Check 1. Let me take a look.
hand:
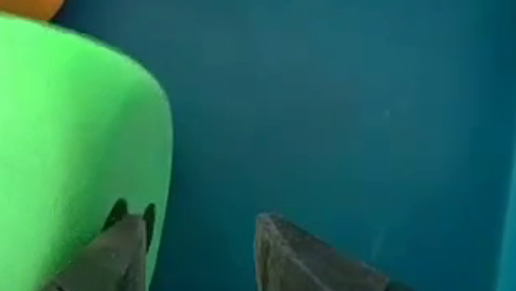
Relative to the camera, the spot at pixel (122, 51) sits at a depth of 18.1 cm.
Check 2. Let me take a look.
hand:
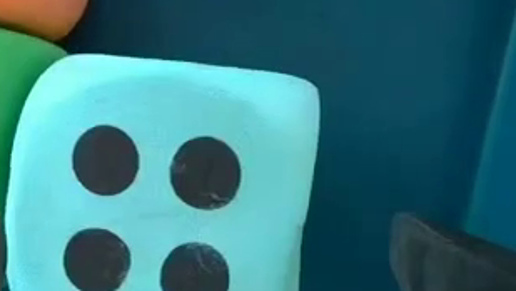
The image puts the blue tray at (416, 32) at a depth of 20.8 cm.
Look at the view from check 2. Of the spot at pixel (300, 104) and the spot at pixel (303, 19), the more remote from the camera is the spot at pixel (303, 19).
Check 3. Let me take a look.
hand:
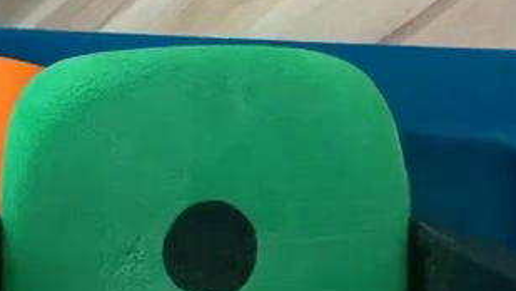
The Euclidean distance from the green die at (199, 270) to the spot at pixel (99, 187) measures 2.3 cm.
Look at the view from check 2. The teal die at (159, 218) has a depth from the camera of 12.6 cm.
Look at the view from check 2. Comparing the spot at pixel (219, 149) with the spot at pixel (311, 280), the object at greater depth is the spot at pixel (311, 280).
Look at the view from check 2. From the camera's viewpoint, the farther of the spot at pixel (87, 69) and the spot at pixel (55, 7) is the spot at pixel (55, 7).
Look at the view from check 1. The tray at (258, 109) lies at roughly 17.7 cm from the camera.
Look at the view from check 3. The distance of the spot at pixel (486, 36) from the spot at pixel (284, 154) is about 14.7 cm.
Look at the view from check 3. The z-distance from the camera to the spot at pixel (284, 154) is 10.0 cm.
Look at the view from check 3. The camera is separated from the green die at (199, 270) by 9.6 cm.
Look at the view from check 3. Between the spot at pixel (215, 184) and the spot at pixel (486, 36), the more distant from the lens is the spot at pixel (486, 36).
